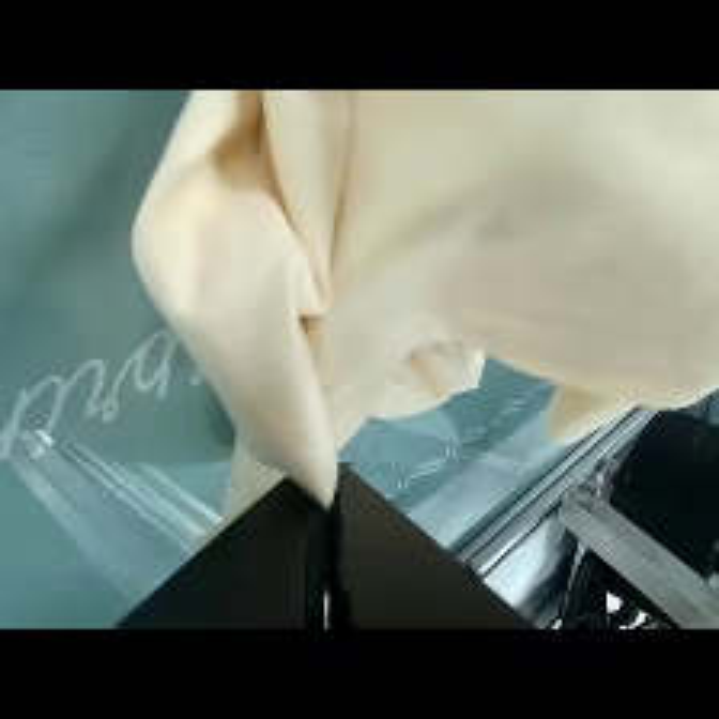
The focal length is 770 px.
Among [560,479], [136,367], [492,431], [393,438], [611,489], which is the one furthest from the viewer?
[611,489]

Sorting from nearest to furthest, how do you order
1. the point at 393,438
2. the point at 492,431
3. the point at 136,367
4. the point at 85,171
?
the point at 85,171 < the point at 136,367 < the point at 393,438 < the point at 492,431

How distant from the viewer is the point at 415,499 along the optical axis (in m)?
0.340

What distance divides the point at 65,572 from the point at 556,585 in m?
0.449

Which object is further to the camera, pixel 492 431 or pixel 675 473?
pixel 675 473

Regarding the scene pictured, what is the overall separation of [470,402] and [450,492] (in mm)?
50

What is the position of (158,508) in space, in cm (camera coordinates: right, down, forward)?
(-5.1, 3.9, 22.2)

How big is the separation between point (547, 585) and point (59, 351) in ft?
1.510

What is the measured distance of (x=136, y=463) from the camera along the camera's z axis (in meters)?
0.209

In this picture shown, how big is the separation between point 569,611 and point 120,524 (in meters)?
0.492

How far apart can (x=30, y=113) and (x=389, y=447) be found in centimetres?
19.1

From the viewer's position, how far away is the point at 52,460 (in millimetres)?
189

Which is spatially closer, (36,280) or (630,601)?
(36,280)

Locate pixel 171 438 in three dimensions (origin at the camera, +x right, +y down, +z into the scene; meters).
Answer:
(-0.045, 0.019, 0.215)

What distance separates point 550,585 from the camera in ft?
1.841

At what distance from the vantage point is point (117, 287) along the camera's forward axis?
0.185 m

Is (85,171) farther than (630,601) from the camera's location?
No

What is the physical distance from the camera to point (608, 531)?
54.1 cm

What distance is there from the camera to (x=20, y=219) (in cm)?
16.1

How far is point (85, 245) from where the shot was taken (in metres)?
0.174

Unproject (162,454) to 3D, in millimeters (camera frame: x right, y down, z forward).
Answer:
(-48, 23, 215)

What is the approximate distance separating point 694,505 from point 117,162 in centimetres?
49.4

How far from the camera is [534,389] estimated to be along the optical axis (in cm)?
39.6
